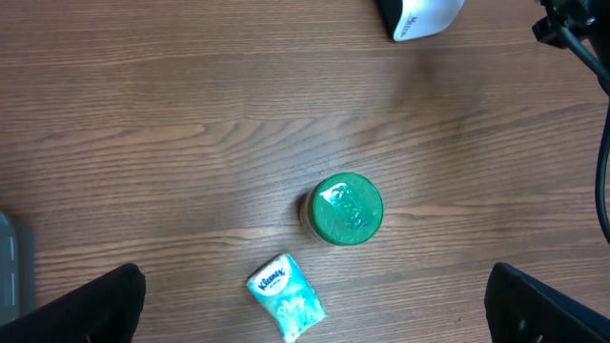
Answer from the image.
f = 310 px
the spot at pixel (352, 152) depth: 37.6 centimetres
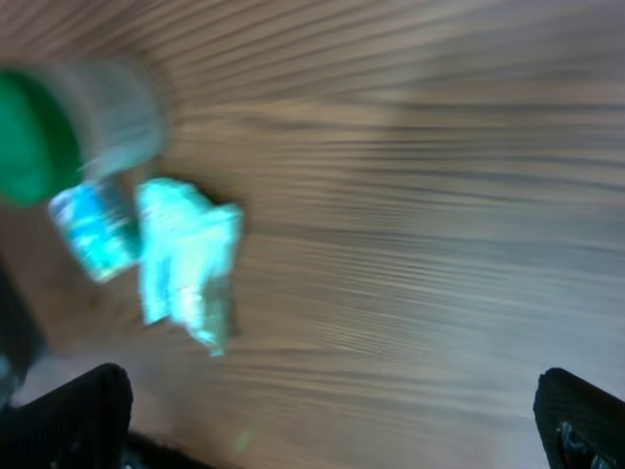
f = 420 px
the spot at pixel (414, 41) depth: 17.9 centimetres
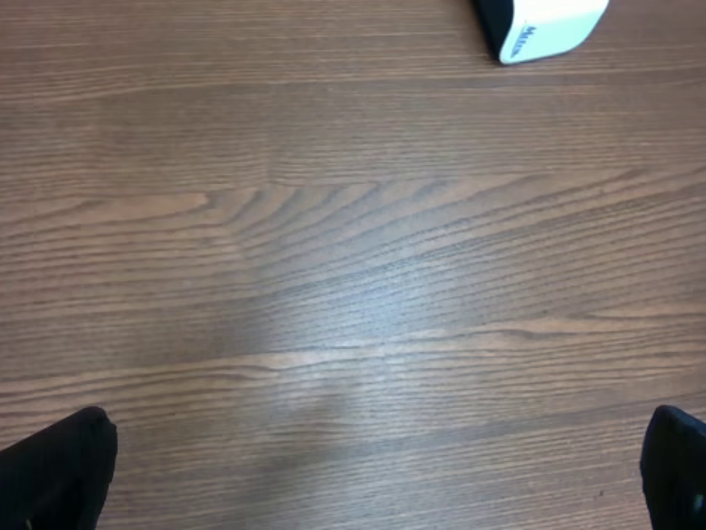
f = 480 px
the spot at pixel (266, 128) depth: 37.5 centimetres
